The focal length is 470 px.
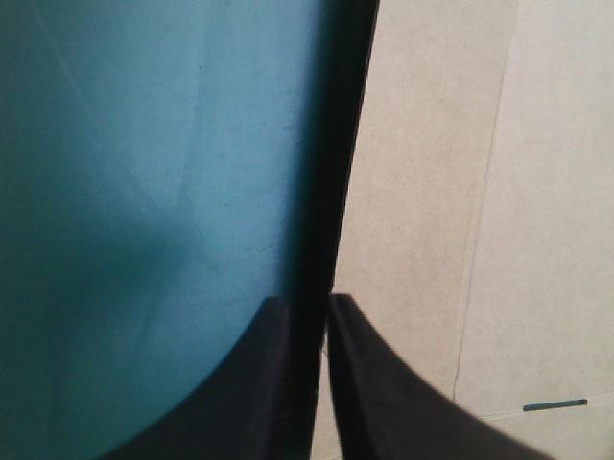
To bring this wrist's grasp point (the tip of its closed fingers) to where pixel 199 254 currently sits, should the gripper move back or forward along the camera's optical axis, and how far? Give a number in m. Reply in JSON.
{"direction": "forward", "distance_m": 0.063}

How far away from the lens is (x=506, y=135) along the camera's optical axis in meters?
0.250

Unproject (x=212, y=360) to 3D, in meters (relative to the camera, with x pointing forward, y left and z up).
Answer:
(0.191, 0.037, -0.062)

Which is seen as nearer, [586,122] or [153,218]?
[153,218]

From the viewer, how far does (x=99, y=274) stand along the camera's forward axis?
0.168 metres

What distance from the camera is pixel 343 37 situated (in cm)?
19.8

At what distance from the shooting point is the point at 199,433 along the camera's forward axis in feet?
0.210

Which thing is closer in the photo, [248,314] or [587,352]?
[248,314]

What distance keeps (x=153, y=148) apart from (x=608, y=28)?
0.259 metres

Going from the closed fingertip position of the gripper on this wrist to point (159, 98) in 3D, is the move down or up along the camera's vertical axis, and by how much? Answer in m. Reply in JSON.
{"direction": "up", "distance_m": 0.070}

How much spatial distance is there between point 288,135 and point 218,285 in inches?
2.63

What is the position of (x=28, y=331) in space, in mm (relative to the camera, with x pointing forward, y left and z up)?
(161, 92, -42)

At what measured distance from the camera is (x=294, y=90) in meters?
0.193

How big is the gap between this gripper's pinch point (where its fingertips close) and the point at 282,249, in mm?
81

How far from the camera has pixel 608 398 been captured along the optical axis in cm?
32.2

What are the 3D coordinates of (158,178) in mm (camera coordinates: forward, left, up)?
(174, 53, 10)

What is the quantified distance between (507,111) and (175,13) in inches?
6.78

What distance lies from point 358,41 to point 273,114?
1.95 inches

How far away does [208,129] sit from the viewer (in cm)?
18.0

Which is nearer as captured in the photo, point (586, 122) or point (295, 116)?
point (295, 116)

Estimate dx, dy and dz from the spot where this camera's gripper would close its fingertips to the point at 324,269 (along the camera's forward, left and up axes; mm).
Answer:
(89, -8, 3)

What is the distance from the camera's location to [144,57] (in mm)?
167

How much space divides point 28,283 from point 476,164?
202mm

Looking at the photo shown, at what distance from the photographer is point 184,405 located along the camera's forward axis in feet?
0.237

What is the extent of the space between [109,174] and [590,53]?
10.18 inches
